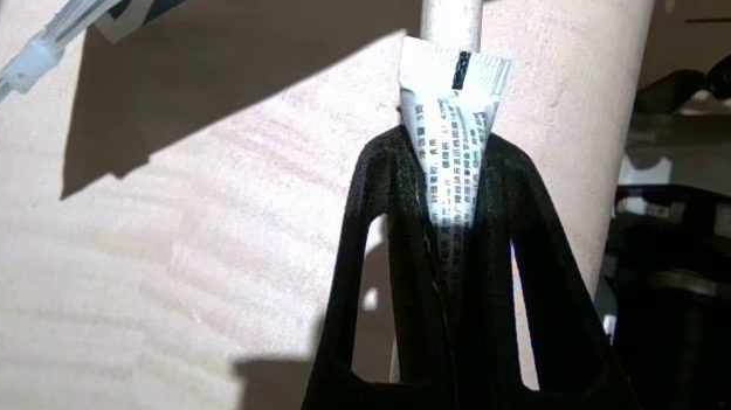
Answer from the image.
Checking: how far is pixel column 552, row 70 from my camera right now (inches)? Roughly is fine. Approx. 10 in.
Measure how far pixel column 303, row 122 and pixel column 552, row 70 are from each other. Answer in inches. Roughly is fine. Approx. 3 in.
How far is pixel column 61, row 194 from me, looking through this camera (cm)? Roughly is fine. Approx. 23 cm.
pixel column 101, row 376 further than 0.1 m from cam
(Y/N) Y.
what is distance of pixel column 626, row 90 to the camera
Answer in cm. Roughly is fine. Approx. 25 cm.
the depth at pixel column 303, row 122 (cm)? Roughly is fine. Approx. 24 cm.
